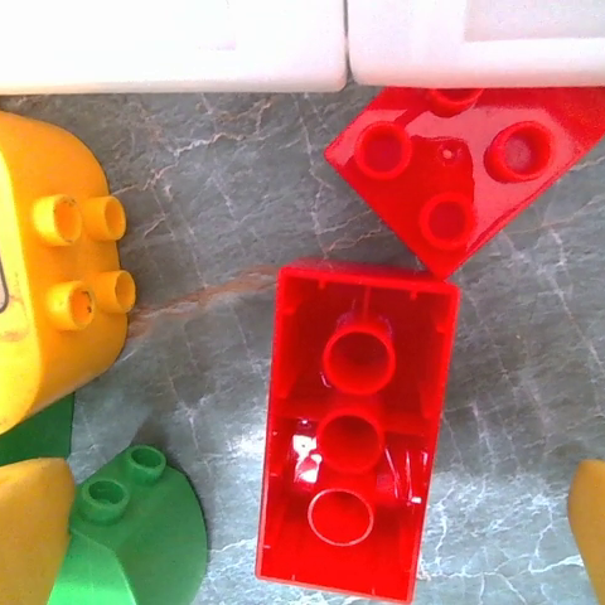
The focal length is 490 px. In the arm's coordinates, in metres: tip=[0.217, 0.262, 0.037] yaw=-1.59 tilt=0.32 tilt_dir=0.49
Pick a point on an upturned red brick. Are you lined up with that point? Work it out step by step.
Upturned red brick: pixel (353, 443)
Spot straight below the gripper: (323, 483)
Offset right in the image ≈ 0.007 m
Offset up in the image ≈ 0.010 m
Image right, in the arm's axes = (cos(yaw), sin(yaw)) = (cos(-1.59), sin(-1.59)) = (-0.019, -1.000)
Image up, in the arm's axes = (-sin(yaw), cos(yaw)) = (1.000, -0.019)
Move = offset right × image right + offset up × image up = 0.007 × (-0.019, -1.000) + 0.010 × (1.000, -0.019) = (0.010, -0.007) m
Goal = tip + move = (0.217, 0.262) + (0.010, -0.007) = (0.227, 0.255) m
Length of the move = √(0.010² + (-0.007)²) = 0.012 m
Lined up (within 0.02 m)? 0.012 < 0.02, so yes
